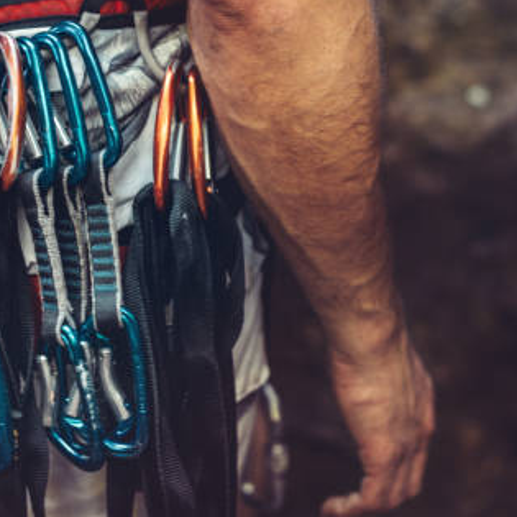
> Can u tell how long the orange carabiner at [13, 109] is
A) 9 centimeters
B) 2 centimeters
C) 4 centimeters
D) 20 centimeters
A
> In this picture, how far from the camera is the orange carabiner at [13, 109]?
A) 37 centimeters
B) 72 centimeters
B
